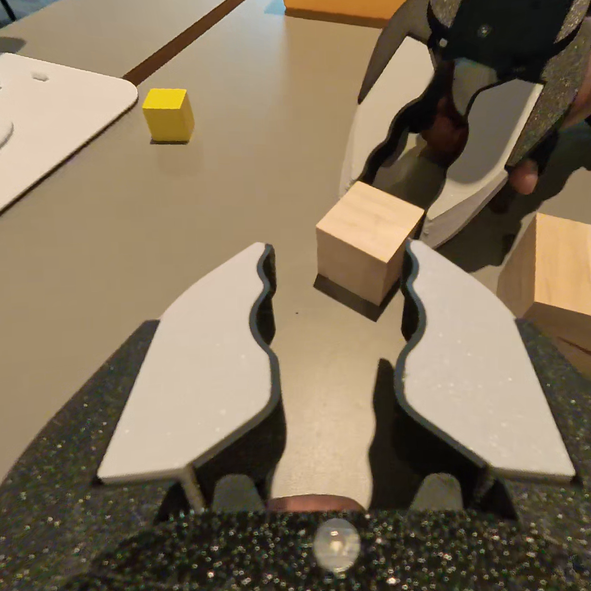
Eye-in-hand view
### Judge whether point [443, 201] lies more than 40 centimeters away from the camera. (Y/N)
N

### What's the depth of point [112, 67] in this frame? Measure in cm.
35.3 centimeters or so.

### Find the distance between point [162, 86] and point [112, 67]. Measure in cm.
Best guess: 5.8 centimeters.

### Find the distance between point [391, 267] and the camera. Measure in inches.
I'd estimate 7.1 inches.

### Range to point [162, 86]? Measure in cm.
Roughly 33.2 centimeters.

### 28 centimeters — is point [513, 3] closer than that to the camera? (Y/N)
Y

